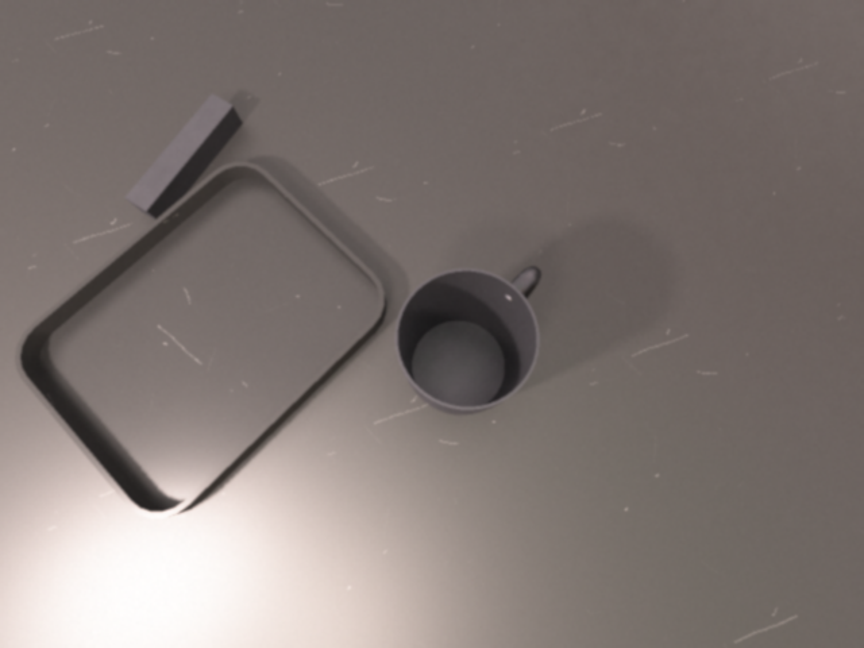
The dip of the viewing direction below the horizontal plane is 76°.
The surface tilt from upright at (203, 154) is 1°.
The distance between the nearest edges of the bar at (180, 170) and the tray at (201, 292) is 9 millimeters.
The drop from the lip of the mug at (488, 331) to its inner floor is 93 millimeters.
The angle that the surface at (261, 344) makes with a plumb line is 90°.
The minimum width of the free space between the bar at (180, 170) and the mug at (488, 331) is 210 millimeters.
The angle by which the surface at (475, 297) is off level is 88°.
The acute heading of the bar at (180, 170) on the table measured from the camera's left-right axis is 58°.
